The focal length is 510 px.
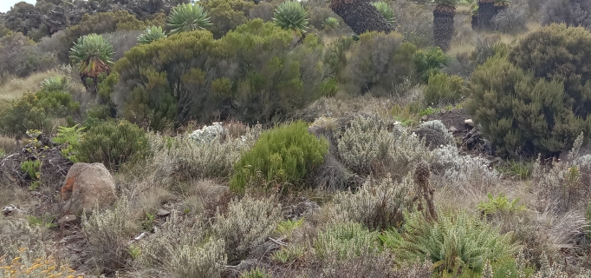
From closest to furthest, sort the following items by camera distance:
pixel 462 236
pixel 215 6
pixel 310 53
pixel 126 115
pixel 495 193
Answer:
pixel 462 236 < pixel 495 193 < pixel 126 115 < pixel 310 53 < pixel 215 6

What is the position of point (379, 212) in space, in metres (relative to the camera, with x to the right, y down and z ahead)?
(0.70, 0.61, 4.29)

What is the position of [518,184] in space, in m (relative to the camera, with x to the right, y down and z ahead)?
(2.70, 0.55, 6.22)

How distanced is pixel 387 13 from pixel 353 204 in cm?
1568

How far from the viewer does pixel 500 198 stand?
14.9ft

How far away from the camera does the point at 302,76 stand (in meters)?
10.5

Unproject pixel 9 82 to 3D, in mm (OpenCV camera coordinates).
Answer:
(-9890, -1965, 17723)

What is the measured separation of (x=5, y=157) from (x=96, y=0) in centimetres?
2540

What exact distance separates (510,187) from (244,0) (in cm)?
2139

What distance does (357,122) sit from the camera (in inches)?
271

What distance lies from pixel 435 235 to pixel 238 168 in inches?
102

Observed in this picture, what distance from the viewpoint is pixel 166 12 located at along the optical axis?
2830 cm

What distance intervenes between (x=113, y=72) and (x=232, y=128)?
3752mm

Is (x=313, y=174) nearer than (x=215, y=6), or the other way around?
(x=313, y=174)

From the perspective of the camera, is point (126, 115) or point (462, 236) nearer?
point (462, 236)

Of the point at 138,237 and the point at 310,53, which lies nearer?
the point at 138,237

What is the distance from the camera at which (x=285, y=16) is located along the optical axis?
14807mm

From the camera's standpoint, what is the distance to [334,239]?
3490 mm

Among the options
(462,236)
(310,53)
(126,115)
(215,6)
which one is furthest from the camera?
(215,6)

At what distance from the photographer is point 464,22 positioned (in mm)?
24059

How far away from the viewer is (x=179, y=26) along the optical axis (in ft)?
47.5

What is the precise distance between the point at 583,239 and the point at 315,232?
2.18 metres

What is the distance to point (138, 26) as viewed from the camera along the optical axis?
22.1 metres
